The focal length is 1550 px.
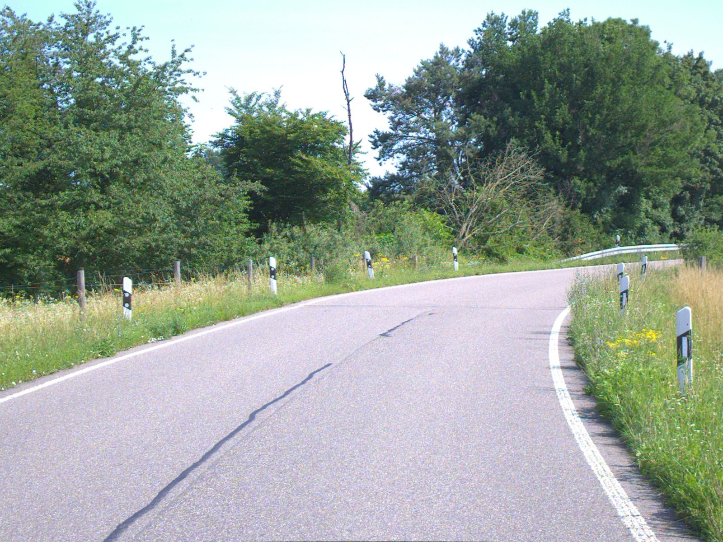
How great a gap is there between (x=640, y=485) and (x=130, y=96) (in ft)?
146

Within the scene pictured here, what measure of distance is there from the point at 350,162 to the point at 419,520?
51605mm

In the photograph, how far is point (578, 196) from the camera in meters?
75.3

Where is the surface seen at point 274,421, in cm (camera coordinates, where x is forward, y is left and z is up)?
(1289, 73, -125)

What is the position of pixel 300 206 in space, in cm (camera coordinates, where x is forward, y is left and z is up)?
(6131, 242, 254)

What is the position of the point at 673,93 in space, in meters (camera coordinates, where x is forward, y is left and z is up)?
(77.79, -15.70, 8.89)

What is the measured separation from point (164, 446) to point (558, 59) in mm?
67498

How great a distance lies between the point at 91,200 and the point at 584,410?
41.8m

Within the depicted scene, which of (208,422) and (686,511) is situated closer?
(686,511)

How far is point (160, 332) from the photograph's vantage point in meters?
22.5

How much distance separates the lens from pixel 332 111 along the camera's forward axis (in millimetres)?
59996

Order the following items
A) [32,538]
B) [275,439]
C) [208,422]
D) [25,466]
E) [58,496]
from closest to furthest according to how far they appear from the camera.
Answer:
[32,538]
[58,496]
[25,466]
[275,439]
[208,422]

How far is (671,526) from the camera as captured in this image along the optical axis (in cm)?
837

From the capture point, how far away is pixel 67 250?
166ft

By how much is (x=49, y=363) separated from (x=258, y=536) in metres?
9.78

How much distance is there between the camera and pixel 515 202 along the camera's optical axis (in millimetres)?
72817

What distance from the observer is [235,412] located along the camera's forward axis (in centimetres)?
1378

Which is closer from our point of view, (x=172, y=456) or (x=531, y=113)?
(x=172, y=456)

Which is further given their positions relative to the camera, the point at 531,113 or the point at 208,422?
the point at 531,113

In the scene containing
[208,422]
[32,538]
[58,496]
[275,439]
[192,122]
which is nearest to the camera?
[32,538]

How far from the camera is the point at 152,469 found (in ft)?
33.9

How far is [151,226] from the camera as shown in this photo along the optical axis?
2095 inches

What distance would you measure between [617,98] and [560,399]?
62.7 meters
